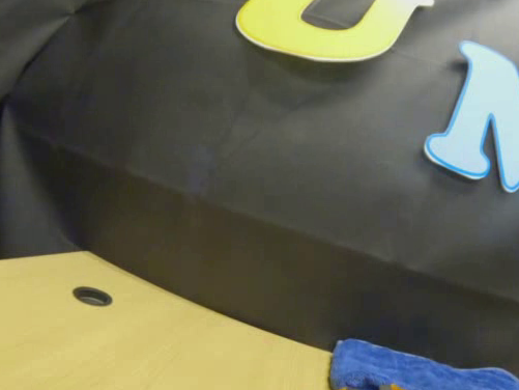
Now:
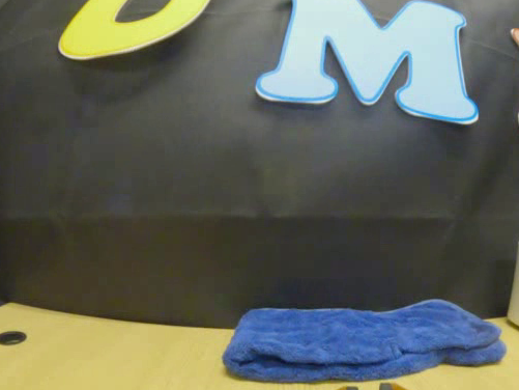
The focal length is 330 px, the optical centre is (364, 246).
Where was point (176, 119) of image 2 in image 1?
[343, 147]
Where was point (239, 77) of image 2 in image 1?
[406, 124]
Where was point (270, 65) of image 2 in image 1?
[440, 127]
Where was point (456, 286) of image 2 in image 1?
[516, 362]
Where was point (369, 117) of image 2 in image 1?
[504, 202]
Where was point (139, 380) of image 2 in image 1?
[247, 381]
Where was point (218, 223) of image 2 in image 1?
[351, 255]
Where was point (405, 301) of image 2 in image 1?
[475, 364]
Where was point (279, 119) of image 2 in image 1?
[433, 180]
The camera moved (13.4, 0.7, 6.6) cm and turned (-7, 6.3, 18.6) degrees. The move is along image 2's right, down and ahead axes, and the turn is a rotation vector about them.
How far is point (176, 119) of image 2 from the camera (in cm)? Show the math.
Match in image 1: (343, 147)
Lens distortion: too large to triangulate
Depth by eye ≈ 41.6 cm
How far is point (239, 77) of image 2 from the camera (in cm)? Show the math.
Match in image 1: (406, 124)
Lens distortion: too large to triangulate
Depth by eye ≈ 43.7 cm
